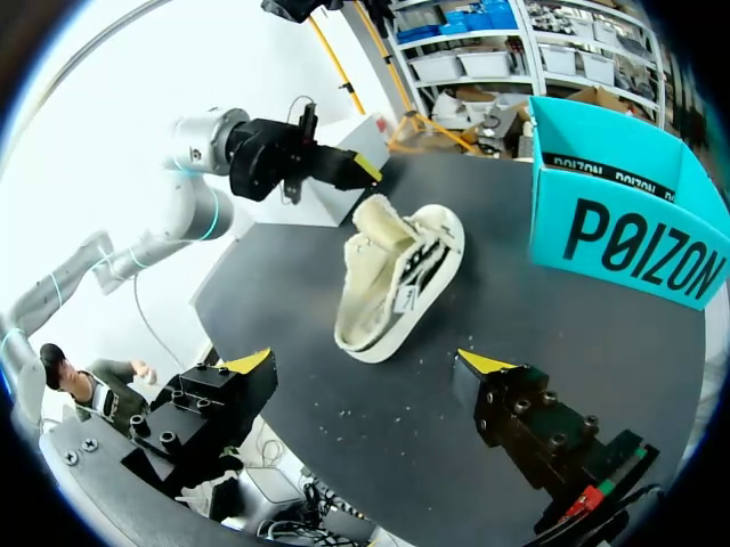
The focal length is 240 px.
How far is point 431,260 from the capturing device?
296mm

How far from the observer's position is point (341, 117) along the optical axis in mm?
1861

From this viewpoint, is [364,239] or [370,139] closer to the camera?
[364,239]

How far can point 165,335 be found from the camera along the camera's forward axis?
121.7cm

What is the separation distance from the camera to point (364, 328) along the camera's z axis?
0.306 meters

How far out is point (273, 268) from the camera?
0.534m

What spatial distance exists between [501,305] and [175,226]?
0.434m

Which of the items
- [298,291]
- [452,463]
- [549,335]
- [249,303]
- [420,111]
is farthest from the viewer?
[420,111]

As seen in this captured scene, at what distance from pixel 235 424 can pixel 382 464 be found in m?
0.238

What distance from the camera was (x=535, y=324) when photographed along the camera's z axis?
0.238 metres

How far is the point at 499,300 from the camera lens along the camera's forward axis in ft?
0.920

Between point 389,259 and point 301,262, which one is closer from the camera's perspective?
point 389,259

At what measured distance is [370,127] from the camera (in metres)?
0.537

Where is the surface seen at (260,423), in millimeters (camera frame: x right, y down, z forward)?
(-602, 863, 1073)

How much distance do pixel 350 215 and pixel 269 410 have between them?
0.420 m

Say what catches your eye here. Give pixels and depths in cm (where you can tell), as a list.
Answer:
- shoe (400, 274): 26.2 cm
- shoebox (629, 228)

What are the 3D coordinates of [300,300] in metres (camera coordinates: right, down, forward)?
(-0.122, 0.053, 0.433)

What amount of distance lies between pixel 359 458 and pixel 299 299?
0.296 meters
